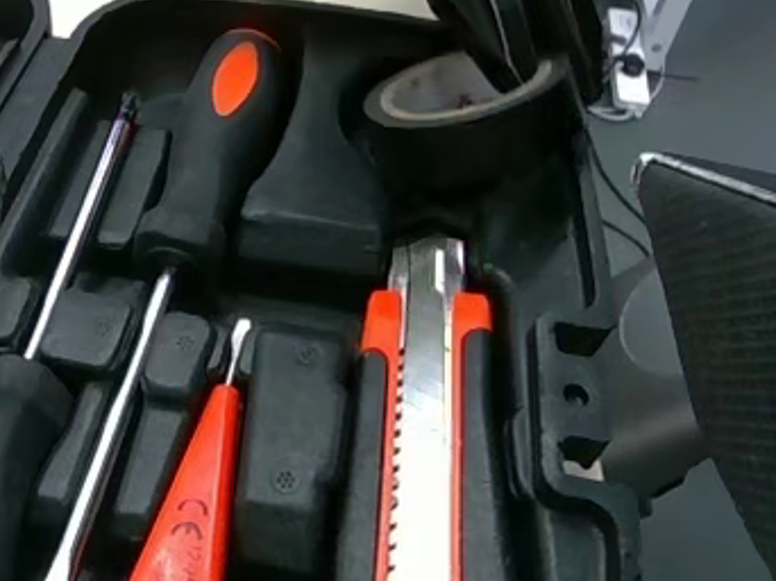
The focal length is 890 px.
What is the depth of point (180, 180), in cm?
22.2
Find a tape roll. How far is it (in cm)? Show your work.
Location: (443, 130)
Edge pixels: (370, 147), (576, 90)
Size in pixels = √((576 - 370)² + (147 - 90)²) = 214 px
True size ≈ 5.2 cm
Depth = focal length × true size / size in pixels = 890 × 5.2 / 214 = 21.6 cm
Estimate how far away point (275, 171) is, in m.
0.23
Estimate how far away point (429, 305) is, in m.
0.20
